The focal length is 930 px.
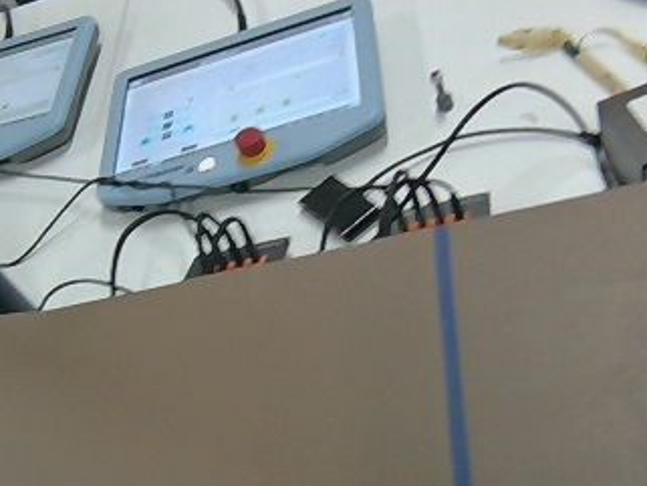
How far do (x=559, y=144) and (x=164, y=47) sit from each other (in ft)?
1.693

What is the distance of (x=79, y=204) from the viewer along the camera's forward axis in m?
0.962

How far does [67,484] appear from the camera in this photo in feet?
1.949

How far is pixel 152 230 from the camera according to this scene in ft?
2.942

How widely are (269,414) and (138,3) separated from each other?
76.8 centimetres

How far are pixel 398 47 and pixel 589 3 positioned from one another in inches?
7.30

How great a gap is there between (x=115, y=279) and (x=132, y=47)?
1.257 feet

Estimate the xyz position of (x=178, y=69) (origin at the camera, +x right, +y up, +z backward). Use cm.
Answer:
(-15.6, 18.6, -101.6)

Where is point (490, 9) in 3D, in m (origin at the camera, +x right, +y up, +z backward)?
(0.165, 0.231, -0.952)

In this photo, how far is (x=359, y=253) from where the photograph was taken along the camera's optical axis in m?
0.647

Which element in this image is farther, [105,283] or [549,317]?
[105,283]

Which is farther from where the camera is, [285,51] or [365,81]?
[285,51]

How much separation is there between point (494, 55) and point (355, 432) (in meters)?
0.475

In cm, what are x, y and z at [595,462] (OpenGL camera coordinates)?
(14.4, -11.7, -49.2)

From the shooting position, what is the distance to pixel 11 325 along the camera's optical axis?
2.328ft

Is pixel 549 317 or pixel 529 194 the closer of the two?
pixel 549 317

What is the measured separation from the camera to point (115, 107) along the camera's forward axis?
1005 mm

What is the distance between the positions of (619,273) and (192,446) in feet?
0.934

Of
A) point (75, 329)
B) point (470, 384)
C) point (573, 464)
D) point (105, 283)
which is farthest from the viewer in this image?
point (105, 283)

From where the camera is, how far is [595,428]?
50.6 centimetres

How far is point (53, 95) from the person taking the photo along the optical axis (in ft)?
3.507

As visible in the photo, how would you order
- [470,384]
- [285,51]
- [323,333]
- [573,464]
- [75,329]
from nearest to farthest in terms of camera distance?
[573,464]
[470,384]
[323,333]
[75,329]
[285,51]

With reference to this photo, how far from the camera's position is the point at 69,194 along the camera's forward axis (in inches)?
38.63
